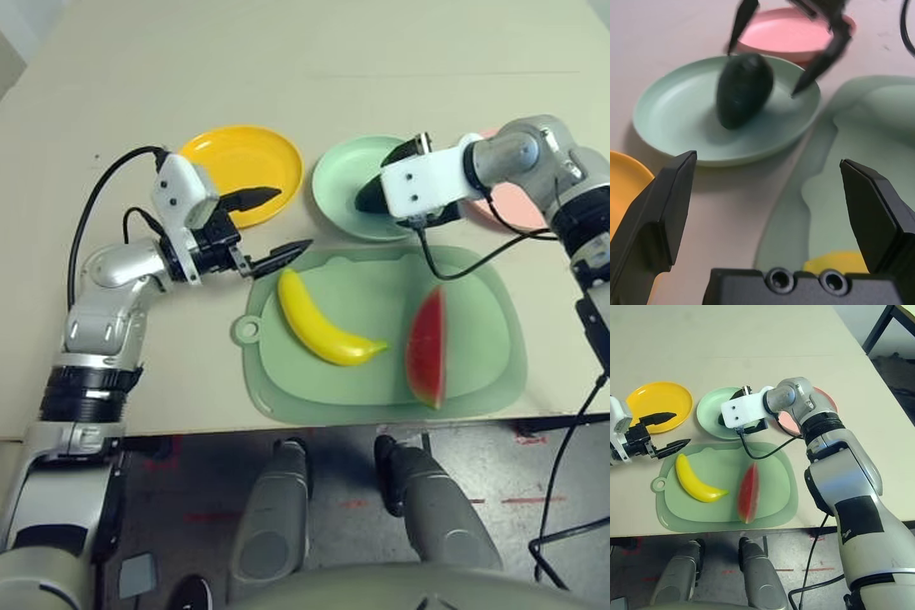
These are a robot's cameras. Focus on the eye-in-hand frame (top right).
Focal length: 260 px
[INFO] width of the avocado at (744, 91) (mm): 51
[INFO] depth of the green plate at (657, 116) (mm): 276
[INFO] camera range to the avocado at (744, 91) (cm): 23.7
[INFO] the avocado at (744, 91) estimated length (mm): 76
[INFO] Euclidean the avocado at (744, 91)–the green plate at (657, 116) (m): 0.104
